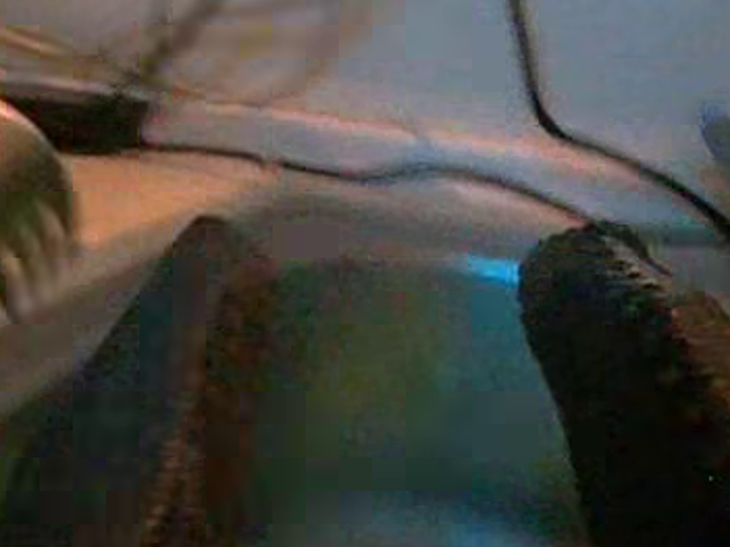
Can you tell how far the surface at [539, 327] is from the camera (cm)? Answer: Approximately 10.0 cm.
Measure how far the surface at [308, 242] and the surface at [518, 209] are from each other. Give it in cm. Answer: About 13.1 cm apart.
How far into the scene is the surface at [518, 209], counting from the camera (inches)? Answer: Depth: 18.8 in.
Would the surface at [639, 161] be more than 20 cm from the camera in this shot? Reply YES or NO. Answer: YES.
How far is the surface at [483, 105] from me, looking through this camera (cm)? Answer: About 48.6 cm.
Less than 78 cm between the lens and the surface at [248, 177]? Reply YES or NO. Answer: YES.
